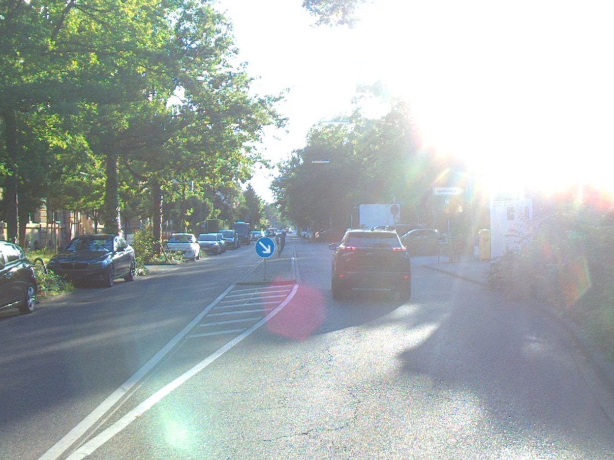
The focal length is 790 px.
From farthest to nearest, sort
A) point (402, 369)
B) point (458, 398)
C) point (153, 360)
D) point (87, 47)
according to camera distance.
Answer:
point (87, 47) > point (153, 360) > point (402, 369) > point (458, 398)

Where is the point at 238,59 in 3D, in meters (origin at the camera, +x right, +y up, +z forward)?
(-3.47, 8.27, 40.75)

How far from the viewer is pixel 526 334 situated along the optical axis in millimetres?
11658

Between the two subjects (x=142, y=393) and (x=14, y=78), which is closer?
(x=142, y=393)

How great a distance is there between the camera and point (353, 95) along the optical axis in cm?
4876

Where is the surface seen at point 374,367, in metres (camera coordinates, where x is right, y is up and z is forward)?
(0.77, -1.49, 9.04)

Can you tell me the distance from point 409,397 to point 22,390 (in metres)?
3.78

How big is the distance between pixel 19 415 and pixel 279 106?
36.2 metres

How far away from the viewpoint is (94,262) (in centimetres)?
2348

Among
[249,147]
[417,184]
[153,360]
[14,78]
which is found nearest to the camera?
[153,360]

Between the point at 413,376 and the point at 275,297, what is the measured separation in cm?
960

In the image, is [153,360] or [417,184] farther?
[417,184]

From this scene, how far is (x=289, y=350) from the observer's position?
10.3 m

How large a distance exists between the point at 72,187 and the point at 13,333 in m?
32.6

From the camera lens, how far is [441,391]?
7.64m

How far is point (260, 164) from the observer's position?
1520 inches

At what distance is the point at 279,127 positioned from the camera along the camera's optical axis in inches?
1630

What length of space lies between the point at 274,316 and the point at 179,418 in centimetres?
747

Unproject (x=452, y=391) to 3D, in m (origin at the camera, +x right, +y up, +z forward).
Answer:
(1.42, -1.50, 7.65)

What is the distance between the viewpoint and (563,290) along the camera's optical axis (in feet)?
50.5

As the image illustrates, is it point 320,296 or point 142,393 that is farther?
point 320,296

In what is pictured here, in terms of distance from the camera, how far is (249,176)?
38782 millimetres

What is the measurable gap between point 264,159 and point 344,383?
3086 centimetres
